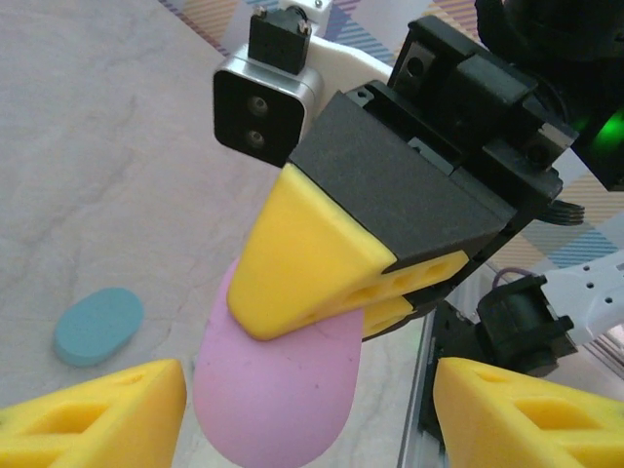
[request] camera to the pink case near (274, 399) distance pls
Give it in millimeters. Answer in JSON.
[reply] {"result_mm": 88}
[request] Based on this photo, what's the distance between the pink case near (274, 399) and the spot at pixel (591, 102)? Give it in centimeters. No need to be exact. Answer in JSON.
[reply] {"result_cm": 18}
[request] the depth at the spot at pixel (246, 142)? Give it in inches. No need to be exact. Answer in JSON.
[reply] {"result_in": 7}
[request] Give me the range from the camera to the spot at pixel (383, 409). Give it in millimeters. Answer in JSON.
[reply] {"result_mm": 376}
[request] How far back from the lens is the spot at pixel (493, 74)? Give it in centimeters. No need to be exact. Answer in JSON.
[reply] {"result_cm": 10}
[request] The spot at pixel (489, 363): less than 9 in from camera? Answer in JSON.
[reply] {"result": false}
